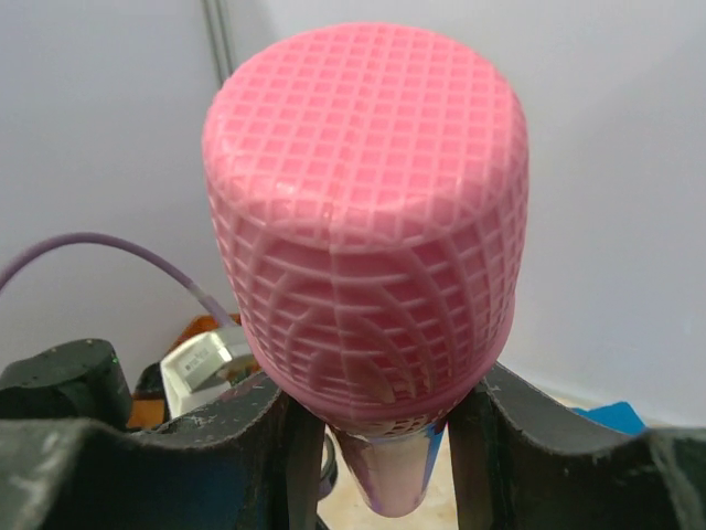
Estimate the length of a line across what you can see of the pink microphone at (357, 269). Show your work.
Physical size ≈ 4.3 cm
Edge pixels: (226, 269), (517, 269)
Size in the image = 517 - 226 = 291 px
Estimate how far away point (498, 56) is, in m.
0.623
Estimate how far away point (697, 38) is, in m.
0.499
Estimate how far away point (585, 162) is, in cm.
61.1
